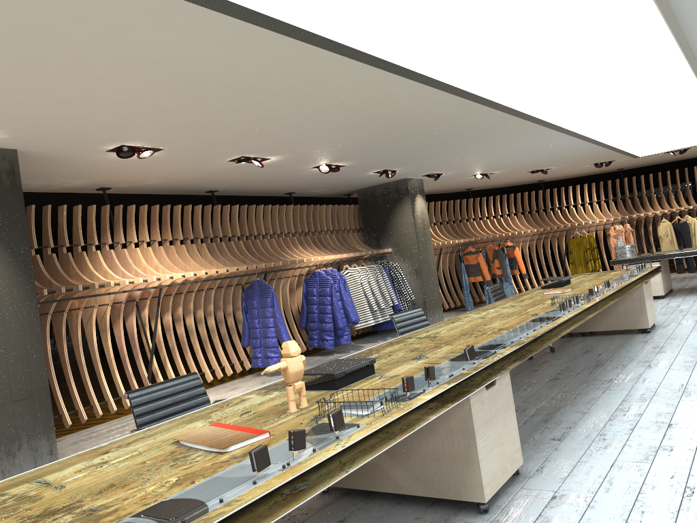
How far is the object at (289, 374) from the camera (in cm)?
260.6
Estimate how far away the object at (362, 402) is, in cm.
244.1
